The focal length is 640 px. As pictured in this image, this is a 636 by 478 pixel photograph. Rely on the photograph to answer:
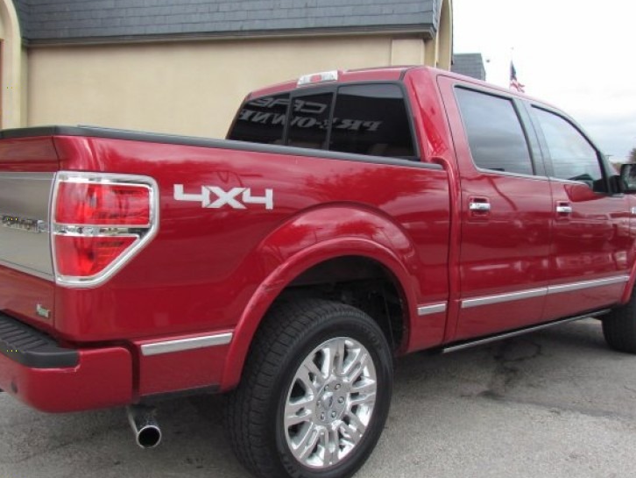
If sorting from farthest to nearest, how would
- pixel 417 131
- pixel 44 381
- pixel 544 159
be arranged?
pixel 544 159, pixel 417 131, pixel 44 381

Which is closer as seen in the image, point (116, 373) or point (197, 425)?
point (116, 373)

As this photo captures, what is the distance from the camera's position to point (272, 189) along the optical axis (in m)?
2.57

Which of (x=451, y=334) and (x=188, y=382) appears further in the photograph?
(x=451, y=334)

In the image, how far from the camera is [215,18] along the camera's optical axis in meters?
12.2

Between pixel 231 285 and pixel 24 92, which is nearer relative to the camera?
pixel 231 285

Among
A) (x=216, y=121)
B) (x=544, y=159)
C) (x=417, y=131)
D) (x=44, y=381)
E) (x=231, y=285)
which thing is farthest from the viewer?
(x=216, y=121)

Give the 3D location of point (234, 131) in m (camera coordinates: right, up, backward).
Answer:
(-0.62, 0.80, -4.74)

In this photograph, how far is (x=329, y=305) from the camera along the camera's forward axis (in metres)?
2.89

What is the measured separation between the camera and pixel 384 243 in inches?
120

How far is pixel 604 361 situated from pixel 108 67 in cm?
1127

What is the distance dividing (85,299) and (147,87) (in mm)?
11663

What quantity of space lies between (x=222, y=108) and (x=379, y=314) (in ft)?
32.2

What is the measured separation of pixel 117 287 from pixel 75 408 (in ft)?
1.46

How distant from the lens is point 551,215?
4.20 m

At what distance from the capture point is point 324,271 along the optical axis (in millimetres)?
2988

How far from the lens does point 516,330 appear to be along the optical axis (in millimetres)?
4124

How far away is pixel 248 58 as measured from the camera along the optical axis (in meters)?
12.3

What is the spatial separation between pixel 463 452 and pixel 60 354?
222 centimetres

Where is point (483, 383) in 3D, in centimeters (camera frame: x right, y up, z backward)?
(116, -102, -458)

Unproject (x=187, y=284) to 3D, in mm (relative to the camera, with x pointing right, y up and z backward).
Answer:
(-479, -168, -2327)

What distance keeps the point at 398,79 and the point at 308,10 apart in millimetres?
8724

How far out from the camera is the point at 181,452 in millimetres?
3230
